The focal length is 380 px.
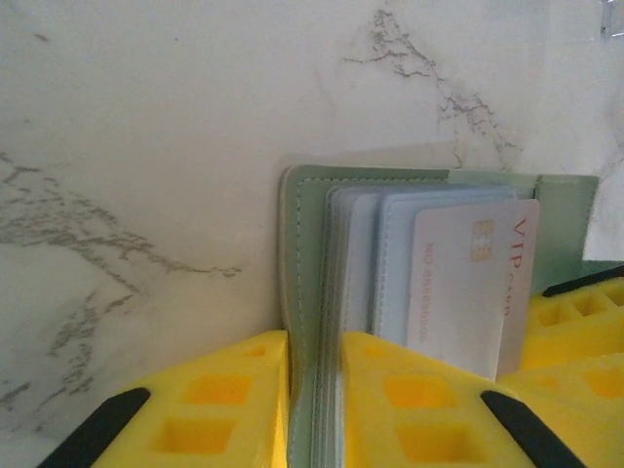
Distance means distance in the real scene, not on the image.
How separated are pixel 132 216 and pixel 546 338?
0.444ft

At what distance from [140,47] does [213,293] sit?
4.7cm

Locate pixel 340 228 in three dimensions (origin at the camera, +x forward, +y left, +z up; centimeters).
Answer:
(8.7, -0.7, 0.1)

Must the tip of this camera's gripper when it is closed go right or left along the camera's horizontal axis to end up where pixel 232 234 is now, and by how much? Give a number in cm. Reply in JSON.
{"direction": "left", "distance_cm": 1.7}

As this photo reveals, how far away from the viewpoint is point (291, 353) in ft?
0.299

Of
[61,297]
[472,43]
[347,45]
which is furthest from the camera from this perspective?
[472,43]

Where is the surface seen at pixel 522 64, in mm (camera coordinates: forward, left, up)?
(141, -79, 62)

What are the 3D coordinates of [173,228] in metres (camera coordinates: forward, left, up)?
(0.071, 0.026, 0.001)

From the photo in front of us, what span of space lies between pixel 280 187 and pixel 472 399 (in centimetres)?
5.4

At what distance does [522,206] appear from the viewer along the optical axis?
12.3 cm

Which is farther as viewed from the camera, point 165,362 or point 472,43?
point 472,43

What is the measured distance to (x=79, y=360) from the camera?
66 mm

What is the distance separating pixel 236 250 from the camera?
0.265 ft

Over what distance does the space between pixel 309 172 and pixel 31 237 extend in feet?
0.174

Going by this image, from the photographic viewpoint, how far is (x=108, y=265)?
6.5cm

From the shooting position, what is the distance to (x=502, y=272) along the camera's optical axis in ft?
0.398

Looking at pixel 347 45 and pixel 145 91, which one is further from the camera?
pixel 347 45

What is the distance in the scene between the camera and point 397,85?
100 millimetres

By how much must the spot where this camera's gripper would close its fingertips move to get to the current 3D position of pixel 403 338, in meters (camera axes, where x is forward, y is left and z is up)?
(0.004, -0.023, 0.002)

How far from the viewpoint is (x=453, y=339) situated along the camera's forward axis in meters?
0.113

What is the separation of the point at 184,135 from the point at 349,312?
0.171 feet

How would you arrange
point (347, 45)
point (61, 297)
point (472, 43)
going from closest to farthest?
point (61, 297)
point (347, 45)
point (472, 43)

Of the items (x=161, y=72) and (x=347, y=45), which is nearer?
(x=161, y=72)

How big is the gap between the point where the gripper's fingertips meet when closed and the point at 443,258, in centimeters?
4.2

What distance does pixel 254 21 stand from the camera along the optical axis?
7.2cm

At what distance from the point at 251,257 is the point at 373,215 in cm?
2.9

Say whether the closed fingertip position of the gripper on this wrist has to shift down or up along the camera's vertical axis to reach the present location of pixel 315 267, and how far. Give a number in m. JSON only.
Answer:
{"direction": "up", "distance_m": 0.021}
